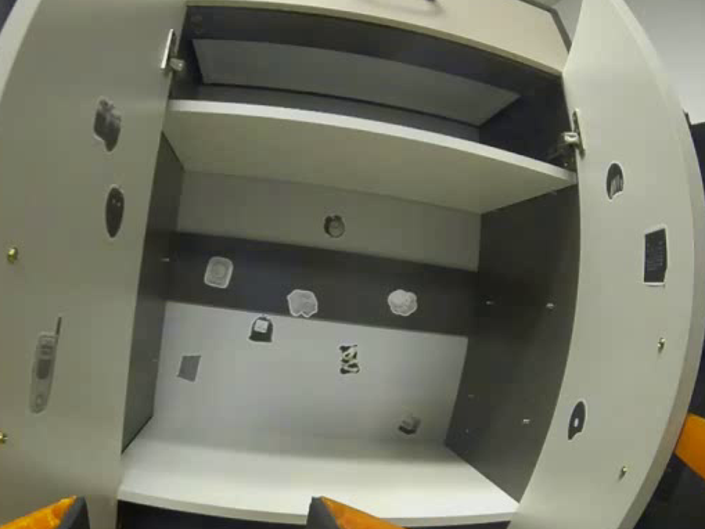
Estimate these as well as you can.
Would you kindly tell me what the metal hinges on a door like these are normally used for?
Letting the door swing open and shut.
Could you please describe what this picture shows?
It shows an open, pale cabinet with dark side panels and a shelf, with small grey and black cutout pictures stuck to its back and doors, and orange-tipped gripper parts at the edges of the view.
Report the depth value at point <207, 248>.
63.2 cm
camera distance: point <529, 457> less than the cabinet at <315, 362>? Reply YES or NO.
YES
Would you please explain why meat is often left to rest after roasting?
Resting lets the juices settle back through the meat, so it stays moister when sliced.
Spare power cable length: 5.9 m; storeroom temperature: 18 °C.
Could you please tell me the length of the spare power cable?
5.9 m
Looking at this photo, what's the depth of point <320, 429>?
63.9 cm
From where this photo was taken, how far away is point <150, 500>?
32.7 cm
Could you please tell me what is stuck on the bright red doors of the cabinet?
The doors are actually a pale off-white rather than bright red, and they have small grey and black cutout pictures on them.
